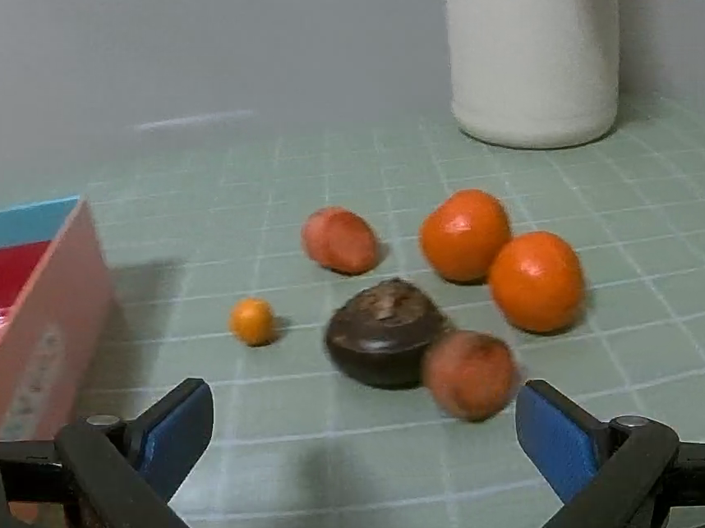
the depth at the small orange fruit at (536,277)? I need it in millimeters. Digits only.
226

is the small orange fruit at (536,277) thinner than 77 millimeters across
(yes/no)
Yes

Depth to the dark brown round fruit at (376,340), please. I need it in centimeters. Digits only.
22

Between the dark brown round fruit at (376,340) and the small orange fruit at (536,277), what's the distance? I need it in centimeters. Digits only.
7

